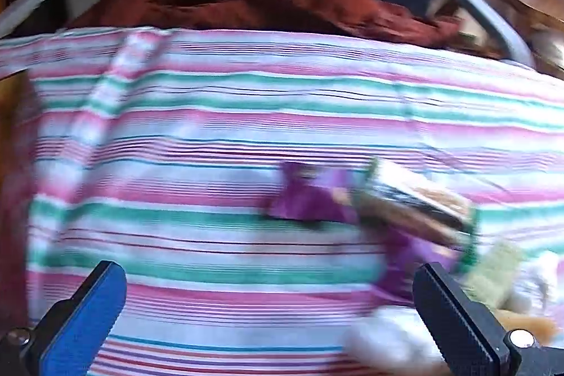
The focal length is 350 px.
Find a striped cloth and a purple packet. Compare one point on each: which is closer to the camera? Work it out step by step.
Striped cloth: pixel (219, 373), depth ≈ 17.8 cm
Purple packet: pixel (315, 194), depth ≈ 24.2 cm
Compare the depths: 17.8 < 24.2
Answer: striped cloth
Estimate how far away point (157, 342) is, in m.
0.188
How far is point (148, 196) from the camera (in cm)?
26.5
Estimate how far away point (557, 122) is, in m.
0.363
